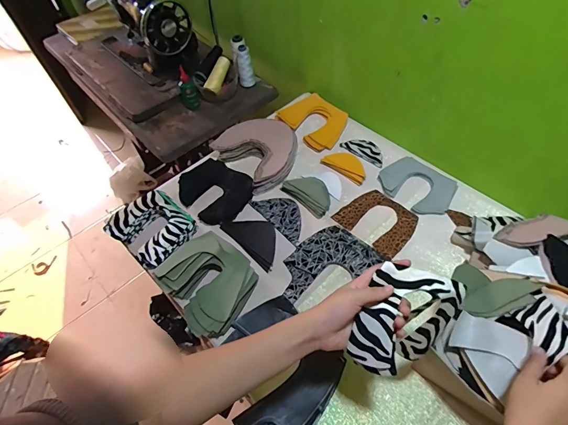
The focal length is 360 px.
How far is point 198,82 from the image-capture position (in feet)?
3.181

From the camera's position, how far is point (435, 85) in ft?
2.236

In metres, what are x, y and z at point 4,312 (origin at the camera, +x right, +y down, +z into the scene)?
(-1.204, 0.430, 1.542)

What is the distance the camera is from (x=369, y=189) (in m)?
0.779

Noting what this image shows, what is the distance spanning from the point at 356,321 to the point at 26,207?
1.986 meters

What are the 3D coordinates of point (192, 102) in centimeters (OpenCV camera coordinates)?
(-25.0, -30.2, 98.1)

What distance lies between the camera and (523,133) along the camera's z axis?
0.627 metres

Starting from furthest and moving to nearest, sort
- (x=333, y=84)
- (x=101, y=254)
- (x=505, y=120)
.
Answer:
(x=101, y=254), (x=333, y=84), (x=505, y=120)

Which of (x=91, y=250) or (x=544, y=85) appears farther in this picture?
(x=91, y=250)

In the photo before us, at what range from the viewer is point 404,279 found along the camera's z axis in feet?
1.417

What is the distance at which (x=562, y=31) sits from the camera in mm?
497

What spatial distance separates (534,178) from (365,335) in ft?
1.565

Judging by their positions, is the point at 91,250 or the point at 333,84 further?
the point at 91,250

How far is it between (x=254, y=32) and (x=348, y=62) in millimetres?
371

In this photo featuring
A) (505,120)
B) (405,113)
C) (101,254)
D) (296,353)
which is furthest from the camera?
(101,254)

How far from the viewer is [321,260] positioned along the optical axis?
0.675 m

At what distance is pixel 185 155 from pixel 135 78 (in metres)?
0.302

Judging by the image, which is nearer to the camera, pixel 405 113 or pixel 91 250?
pixel 405 113

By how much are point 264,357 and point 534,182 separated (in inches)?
23.02

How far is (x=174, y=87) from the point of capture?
1.035 m

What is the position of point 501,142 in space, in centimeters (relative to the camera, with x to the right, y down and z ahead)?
(40.3, -13.1, 66.4)

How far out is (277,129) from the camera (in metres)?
0.864

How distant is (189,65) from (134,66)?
173 mm
